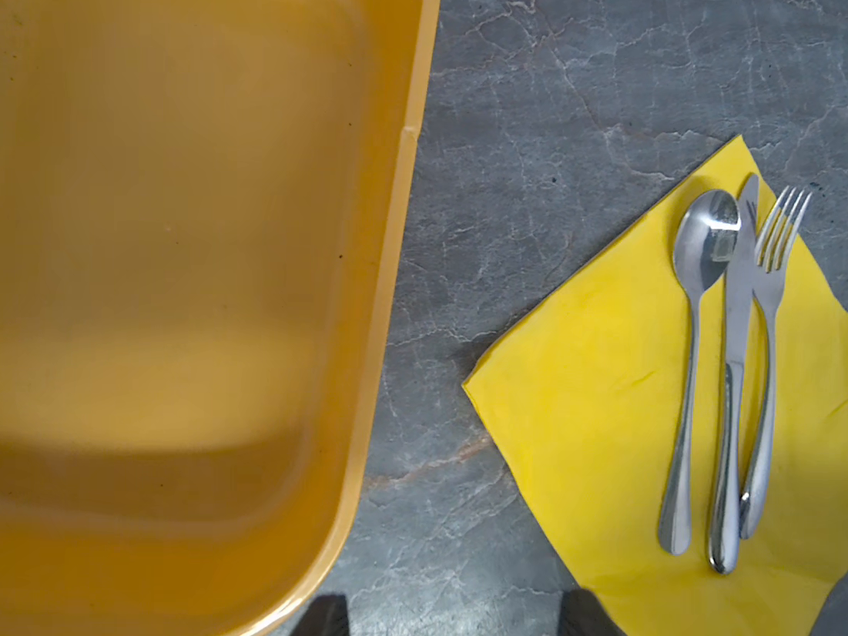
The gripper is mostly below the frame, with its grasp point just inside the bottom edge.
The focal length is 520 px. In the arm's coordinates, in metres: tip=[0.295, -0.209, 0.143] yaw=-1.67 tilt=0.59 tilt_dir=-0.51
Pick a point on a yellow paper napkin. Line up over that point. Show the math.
Yellow paper napkin: at (575, 383)
Spot straight below the gripper: (357, 480)
Error right in the picture ~ 0.099 m
Error up in the picture ~ 0.037 m
Picture right, in the arm's axes = (cos(yaw), sin(yaw)) = (cos(-1.67), sin(-1.67)) = (-0.099, -0.995)
Picture up, in the arm's axes = (-sin(yaw), cos(yaw)) = (0.995, -0.099)
Move = error right * picture right + error up * picture up = 0.099 * (-0.099, -0.995) + 0.037 * (0.995, -0.099) = (0.027, -0.102) m
Target = tip + move = (0.295, -0.209) + (0.027, -0.102) = (0.322, -0.311) m
Distance to move = sqrt(0.027**2 + (-0.102)**2) = 0.106 m
Lined up before the move (within 0.02 m)? 0.106 >= 0.02, so no
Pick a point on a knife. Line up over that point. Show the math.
Knife: at (724, 540)
Spot straight below the gripper: (357, 480)
Error right in the picture ~ 0.178 m
Error up in the picture ~ -0.037 m
Picture right, in the arm's axes = (cos(yaw), sin(yaw)) = (cos(-1.67), sin(-1.67)) = (-0.099, -0.995)
Picture up, in the arm's axes = (-sin(yaw), cos(yaw)) = (0.995, -0.099)
Move = error right * picture right + error up * picture up = 0.178 * (-0.099, -0.995) + (-0.037) * (0.995, -0.099) = (-0.054, -0.173) m
Target = tip + move = (0.295, -0.209) + (-0.054, -0.173) = (0.241, -0.382) m
Distance to move = sqrt((-0.054)**2 + (-0.173)**2) = 0.181 m
Lined up before the move (within 0.02 m)? 0.181 >= 0.02, so no
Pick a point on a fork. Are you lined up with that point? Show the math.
Fork: at (781, 229)
Spot straight below the gripper: (357, 480)
Error right in the picture ~ 0.219 m
Error up in the picture ~ 0.111 m
Picture right, in the arm's axes = (cos(yaw), sin(yaw)) = (cos(-1.67), sin(-1.67)) = (-0.099, -0.995)
Picture up, in the arm's axes = (-sin(yaw), cos(yaw)) = (0.995, -0.099)
Move = error right * picture right + error up * picture up = 0.219 * (-0.099, -0.995) + 0.111 * (0.995, -0.099) = (0.089, -0.229) m
Target = tip + move = (0.295, -0.209) + (0.089, -0.229) = (0.384, -0.438) m
Distance to move = sqrt(0.089**2 + (-0.229)**2) = 0.246 m
Lined up (within 0.02 m)? 0.246 >= 0.02, so no
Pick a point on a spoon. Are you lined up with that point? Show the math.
Spoon: at (708, 223)
Spot straight below the gripper: (357, 480)
Error right in the picture ~ 0.167 m
Error up in the picture ~ 0.109 m
Picture right, in the arm's axes = (cos(yaw), sin(yaw)) = (cos(-1.67), sin(-1.67)) = (-0.099, -0.995)
Picture up, in the arm's axes = (-sin(yaw), cos(yaw)) = (0.995, -0.099)
Move = error right * picture right + error up * picture up = 0.167 * (-0.099, -0.995) + 0.109 * (0.995, -0.099) = (0.092, -0.177) m
Target = tip + move = (0.295, -0.209) + (0.092, -0.177) = (0.387, -0.386) m
Distance to move = sqrt(0.092**2 + (-0.177)**2) = 0.199 m
Lined up (within 0.02 m)? 0.199 >= 0.02, so no
